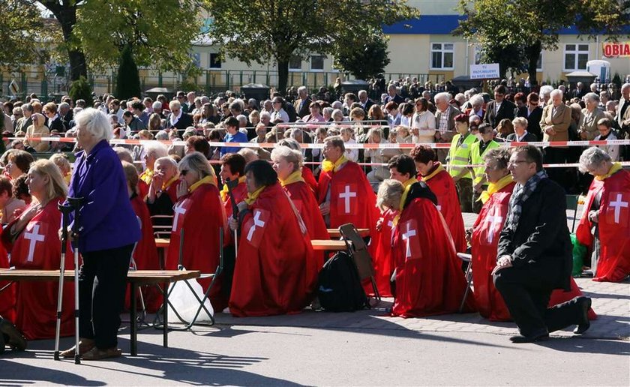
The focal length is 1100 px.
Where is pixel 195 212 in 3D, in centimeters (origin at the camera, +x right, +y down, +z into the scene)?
(-119, 19, 1094)

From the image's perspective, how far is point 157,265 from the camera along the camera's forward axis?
1109cm

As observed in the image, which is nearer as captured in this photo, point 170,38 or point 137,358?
point 137,358

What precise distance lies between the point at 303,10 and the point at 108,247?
32.7m

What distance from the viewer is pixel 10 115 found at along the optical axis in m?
26.7

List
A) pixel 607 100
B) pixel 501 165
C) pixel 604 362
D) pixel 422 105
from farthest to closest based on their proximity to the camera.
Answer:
pixel 607 100 > pixel 422 105 > pixel 501 165 > pixel 604 362

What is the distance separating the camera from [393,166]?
36.0ft

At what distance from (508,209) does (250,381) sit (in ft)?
9.27

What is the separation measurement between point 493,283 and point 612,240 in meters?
3.00

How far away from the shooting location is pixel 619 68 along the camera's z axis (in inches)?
2435

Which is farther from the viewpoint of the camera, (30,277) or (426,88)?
(426,88)

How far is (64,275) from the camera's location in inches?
340

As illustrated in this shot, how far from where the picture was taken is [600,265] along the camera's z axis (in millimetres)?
12539

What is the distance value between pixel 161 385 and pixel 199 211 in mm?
3746

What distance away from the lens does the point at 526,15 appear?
142ft

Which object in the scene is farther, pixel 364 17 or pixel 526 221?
pixel 364 17

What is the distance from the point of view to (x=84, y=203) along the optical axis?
8.05m

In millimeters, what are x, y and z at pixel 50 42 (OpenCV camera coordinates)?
(-12827, -7332, 53281)

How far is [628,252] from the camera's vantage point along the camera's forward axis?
489 inches

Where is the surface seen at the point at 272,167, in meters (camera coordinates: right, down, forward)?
(-0.42, -0.26, 10.91)

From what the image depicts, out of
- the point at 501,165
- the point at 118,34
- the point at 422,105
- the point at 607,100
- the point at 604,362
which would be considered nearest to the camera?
the point at 604,362

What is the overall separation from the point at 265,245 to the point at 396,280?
4.23 ft

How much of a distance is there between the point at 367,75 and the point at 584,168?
3970 centimetres
